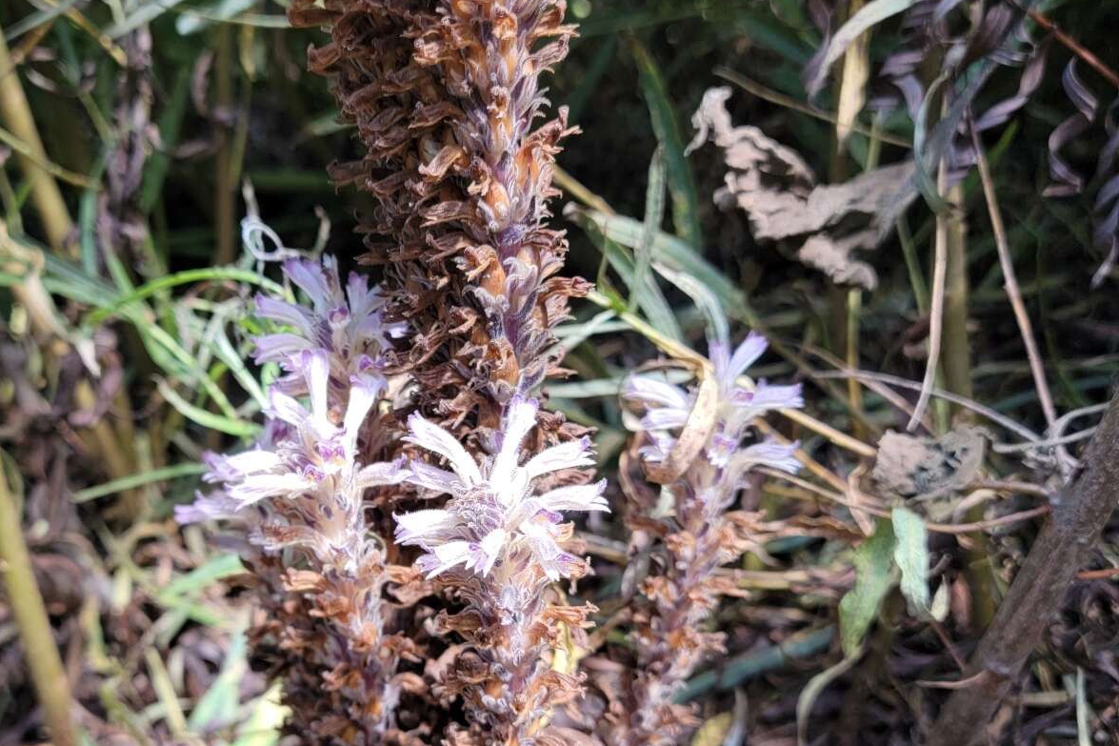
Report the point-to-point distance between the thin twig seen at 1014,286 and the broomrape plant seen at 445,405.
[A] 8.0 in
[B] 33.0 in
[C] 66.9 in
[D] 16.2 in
A
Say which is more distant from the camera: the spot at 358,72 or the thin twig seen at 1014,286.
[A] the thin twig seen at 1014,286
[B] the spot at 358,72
A
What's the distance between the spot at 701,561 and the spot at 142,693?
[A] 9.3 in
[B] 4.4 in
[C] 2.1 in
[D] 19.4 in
A
